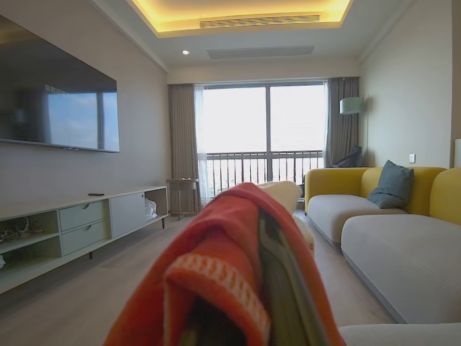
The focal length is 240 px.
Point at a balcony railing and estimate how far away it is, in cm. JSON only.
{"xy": [235, 167], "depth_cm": 380.0}
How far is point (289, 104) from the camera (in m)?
3.736
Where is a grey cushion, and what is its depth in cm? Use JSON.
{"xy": [390, 195], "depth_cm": 180.1}
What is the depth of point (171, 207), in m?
3.236
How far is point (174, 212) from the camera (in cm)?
325.9
